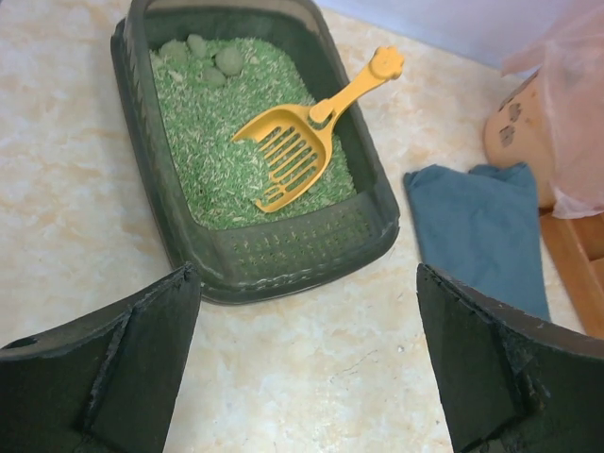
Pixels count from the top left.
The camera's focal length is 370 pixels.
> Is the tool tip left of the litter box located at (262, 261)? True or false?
False
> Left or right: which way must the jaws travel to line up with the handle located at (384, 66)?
Right for the handle located at (384, 66).
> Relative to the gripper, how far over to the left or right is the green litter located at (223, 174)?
Just about 0.095 m left.
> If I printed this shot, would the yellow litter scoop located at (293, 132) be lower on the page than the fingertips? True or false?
False.
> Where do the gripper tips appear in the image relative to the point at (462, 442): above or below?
The gripper tips appear above the point at (462, 442) in the image.
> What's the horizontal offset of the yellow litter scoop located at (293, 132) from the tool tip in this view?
From here, 0.020 m left.
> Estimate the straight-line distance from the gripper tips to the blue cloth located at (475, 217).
It measures 0.425 m.
